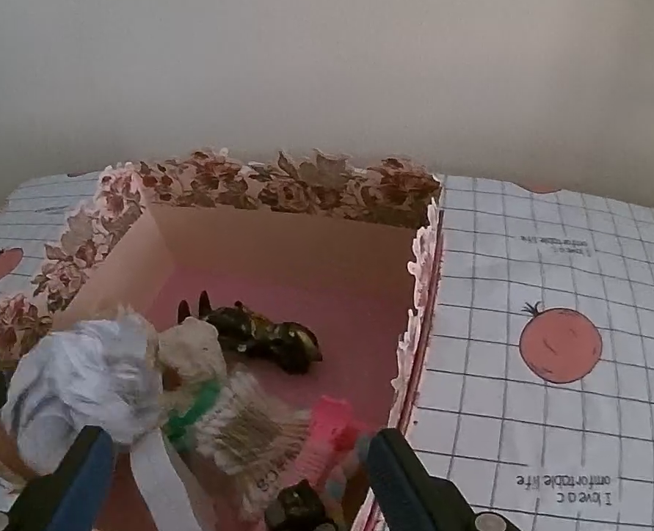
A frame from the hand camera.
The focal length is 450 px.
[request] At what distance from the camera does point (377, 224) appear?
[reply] Around 28.7cm
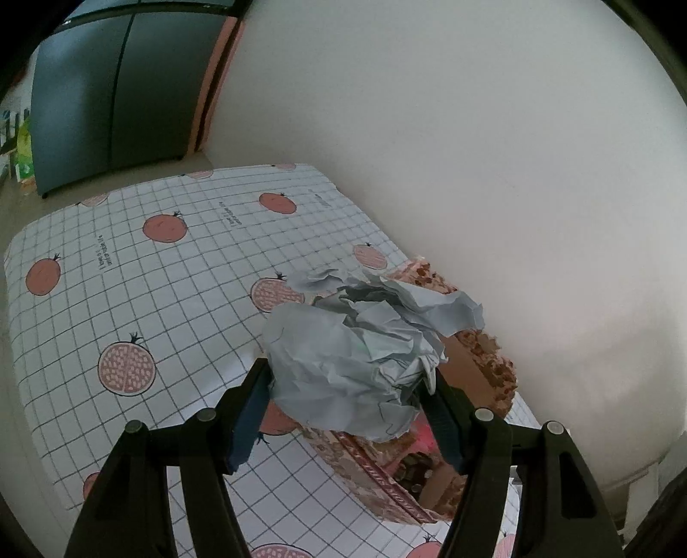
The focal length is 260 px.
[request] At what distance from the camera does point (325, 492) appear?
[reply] Around 22.0cm
